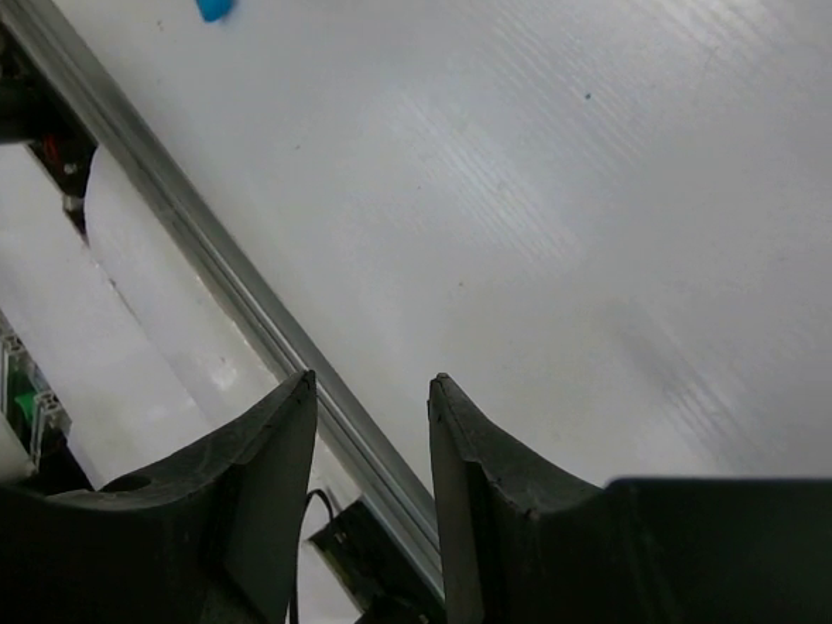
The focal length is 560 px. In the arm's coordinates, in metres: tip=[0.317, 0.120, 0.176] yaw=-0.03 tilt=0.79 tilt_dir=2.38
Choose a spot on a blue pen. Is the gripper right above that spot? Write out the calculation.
Blue pen: pixel (212, 9)
Where the gripper would land: (584, 254)
Offset right in the picture: about -0.257 m
Offset up in the picture: about 0.125 m
Picture right, in the arm's axes = (cos(yaw), sin(yaw)) = (cos(-0.03), sin(-0.03)) = (1.000, -0.030)
Picture up, in the arm's axes = (-sin(yaw), cos(yaw)) = (0.030, 1.000)
Move = offset right * picture right + offset up * picture up = -0.257 * (1.000, -0.030) + 0.125 * (0.030, 1.000) = (-0.253, 0.133) m
Target = tip + move = (0.317, 0.120) + (-0.253, 0.133) = (0.064, 0.253) m
Distance to move = sqrt((-0.253)^2 + 0.133^2) = 0.286 m
Lined up (within 0.02 m)? 0.286 >= 0.02, so no
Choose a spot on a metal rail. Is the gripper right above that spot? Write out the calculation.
Metal rail: pixel (397, 496)
Where the gripper would land: (584, 254)
Offset right in the picture: about -0.117 m
Offset up in the picture: about -0.210 m
Picture right, in the arm's axes = (cos(yaw), sin(yaw)) = (cos(-0.03), sin(-0.03)) = (1.000, -0.030)
Picture up, in the arm's axes = (-sin(yaw), cos(yaw)) = (0.030, 1.000)
Move = offset right * picture right + offset up * picture up = -0.117 * (1.000, -0.030) + (-0.210) * (0.030, 1.000) = (-0.123, -0.206) m
Target = tip + move = (0.317, 0.120) + (-0.123, -0.206) = (0.194, -0.086) m
Distance to move = sqrt((-0.123)^2 + (-0.206)^2) = 0.240 m
Lined up (within 0.02 m)? 0.240 >= 0.02, so no
